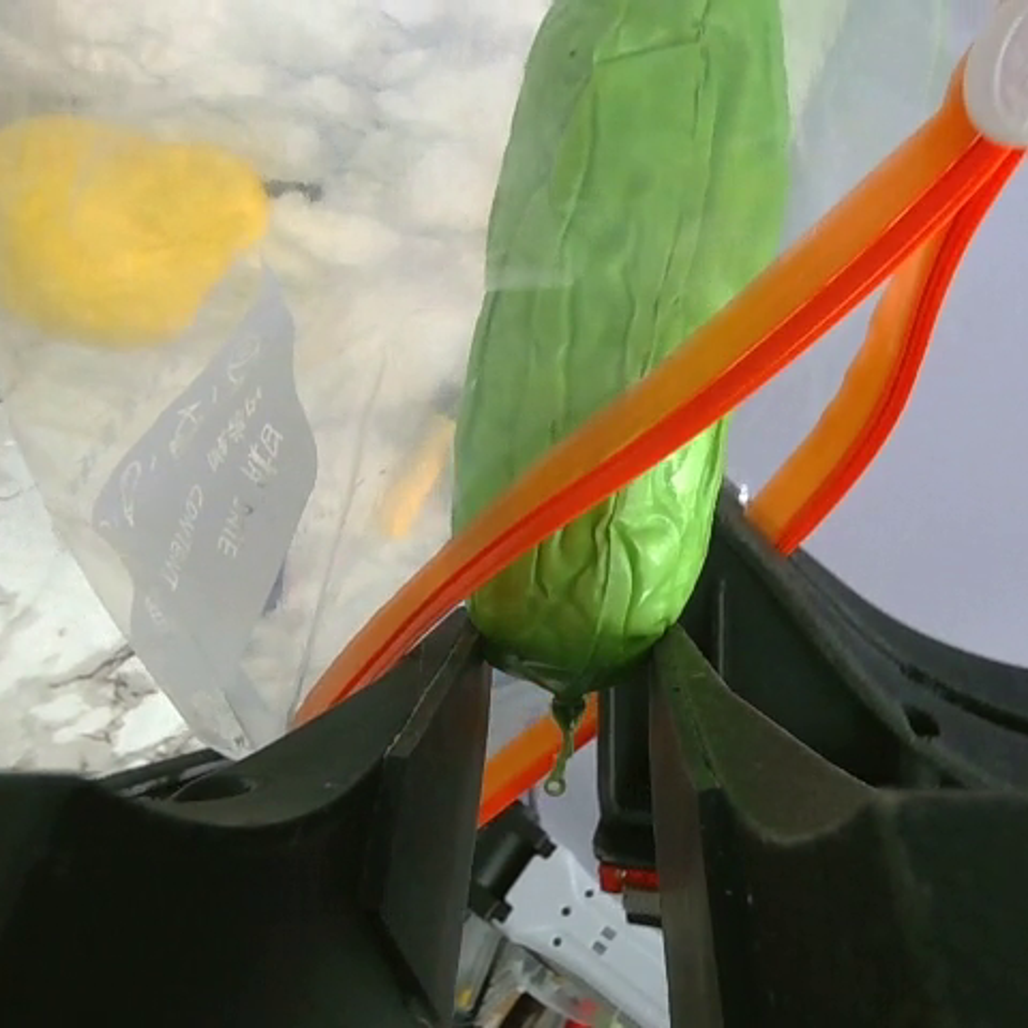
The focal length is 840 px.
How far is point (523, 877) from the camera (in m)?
0.538
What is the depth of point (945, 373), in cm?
71.7
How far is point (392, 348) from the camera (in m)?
0.452
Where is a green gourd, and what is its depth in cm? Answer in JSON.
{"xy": [641, 191], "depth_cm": 11.6}
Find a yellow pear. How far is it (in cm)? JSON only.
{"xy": [103, 225], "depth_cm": 29.6}
